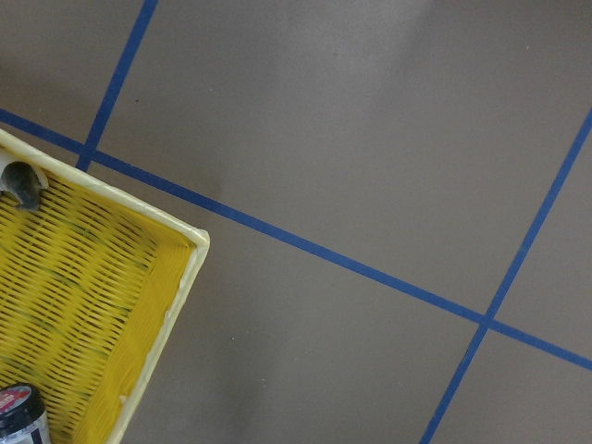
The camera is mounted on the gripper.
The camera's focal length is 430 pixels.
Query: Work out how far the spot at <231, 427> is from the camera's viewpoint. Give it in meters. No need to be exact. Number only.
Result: 0.43
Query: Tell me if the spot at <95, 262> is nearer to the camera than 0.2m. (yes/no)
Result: no
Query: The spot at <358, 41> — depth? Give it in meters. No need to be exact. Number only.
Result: 0.38
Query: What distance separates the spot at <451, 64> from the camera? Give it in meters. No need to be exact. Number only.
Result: 0.38
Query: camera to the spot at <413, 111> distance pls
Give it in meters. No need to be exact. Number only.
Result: 0.39
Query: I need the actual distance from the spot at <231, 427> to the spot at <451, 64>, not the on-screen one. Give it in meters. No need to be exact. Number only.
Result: 0.41
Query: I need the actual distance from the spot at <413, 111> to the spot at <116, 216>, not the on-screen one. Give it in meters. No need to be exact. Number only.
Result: 0.28
